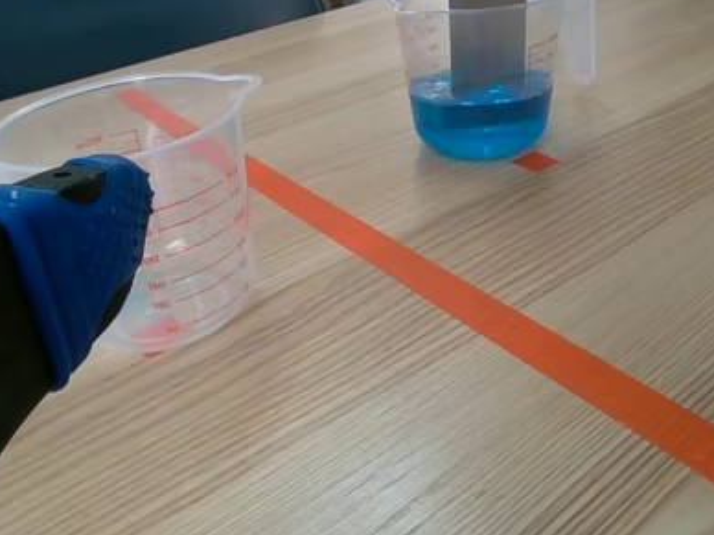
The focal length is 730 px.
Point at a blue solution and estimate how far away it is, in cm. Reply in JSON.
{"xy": [495, 122], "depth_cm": 37.9}
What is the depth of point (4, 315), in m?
0.082
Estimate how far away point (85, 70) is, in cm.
68.8
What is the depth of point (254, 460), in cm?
22.5
